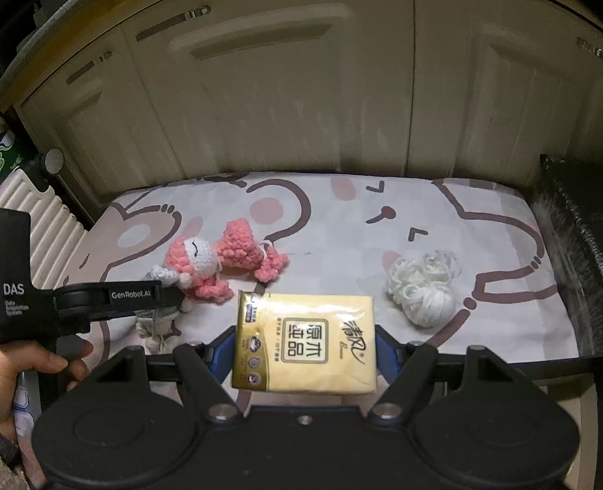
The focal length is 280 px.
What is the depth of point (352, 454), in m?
0.044
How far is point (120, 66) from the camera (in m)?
0.254
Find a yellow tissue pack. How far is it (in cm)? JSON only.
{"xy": [296, 342], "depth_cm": 12.1}
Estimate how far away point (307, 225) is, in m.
0.327
